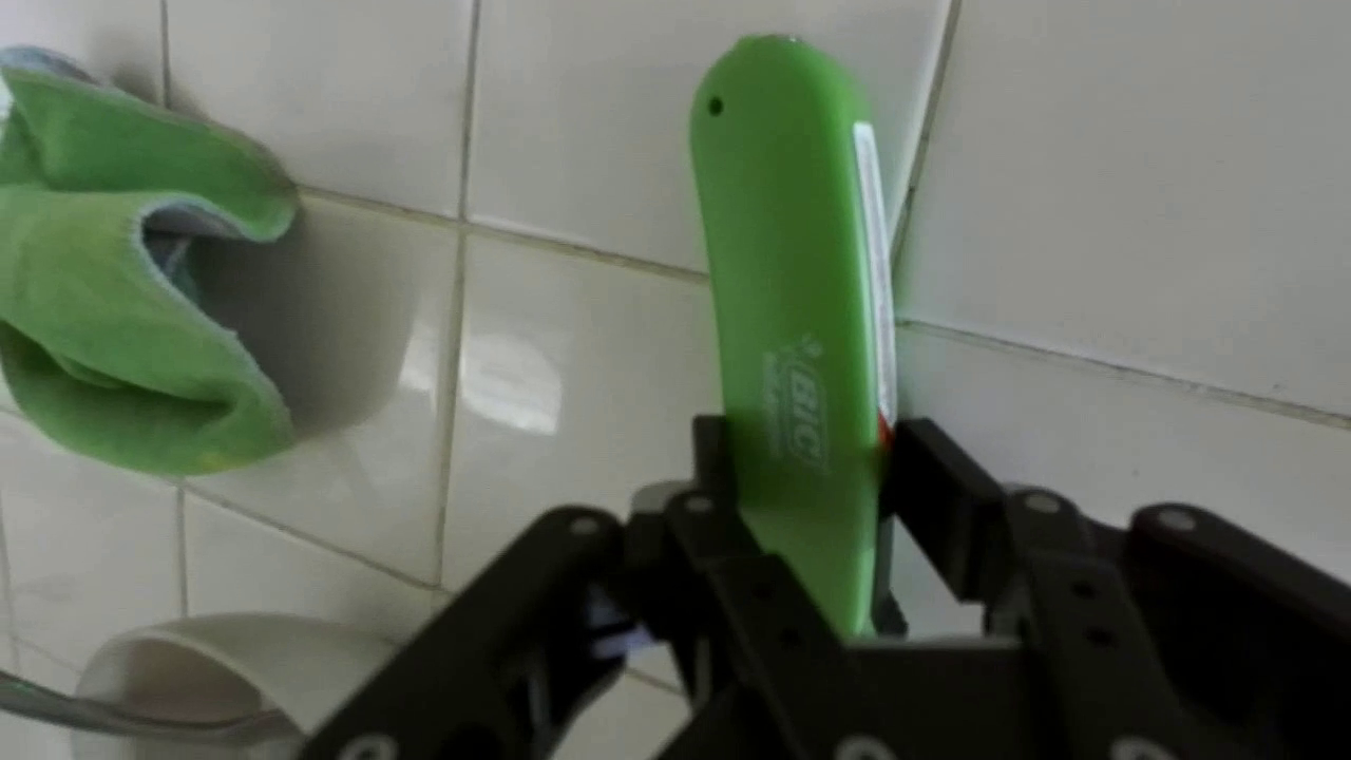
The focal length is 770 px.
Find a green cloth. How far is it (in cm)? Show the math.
Location: (138, 381)
Endpoints: (148, 105), (148, 471)
Span in pixels = 471 - 105 = 366 px
True span ≈ 10.9 cm
Depth = focal length * true span / span in pixels = 770 * 10.9 / 366 = 22.9 cm
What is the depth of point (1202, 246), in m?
0.15
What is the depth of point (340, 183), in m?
0.22
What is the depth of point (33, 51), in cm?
23.4
